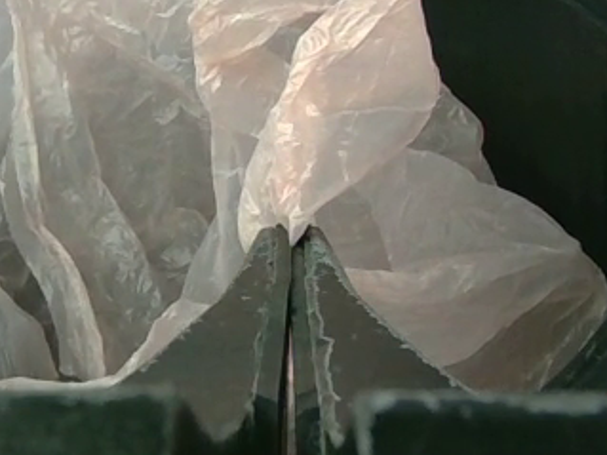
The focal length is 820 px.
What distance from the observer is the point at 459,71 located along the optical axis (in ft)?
1.088

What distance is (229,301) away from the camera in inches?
4.15

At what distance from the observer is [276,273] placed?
0.117 metres

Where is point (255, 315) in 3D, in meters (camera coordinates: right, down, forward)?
(-0.006, 0.010, 0.100)

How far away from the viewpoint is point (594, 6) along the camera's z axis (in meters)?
0.255

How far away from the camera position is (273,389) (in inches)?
3.18

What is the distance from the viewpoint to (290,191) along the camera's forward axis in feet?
0.460

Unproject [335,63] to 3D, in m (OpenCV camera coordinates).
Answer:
(0.006, -0.029, 0.142)

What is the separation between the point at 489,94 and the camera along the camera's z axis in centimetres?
32.8

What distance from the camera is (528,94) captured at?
12.21 inches

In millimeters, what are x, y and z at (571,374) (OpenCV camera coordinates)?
(59, 32, 185)

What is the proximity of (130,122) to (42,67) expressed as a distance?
0.030 m

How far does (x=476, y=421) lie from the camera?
0.033 m
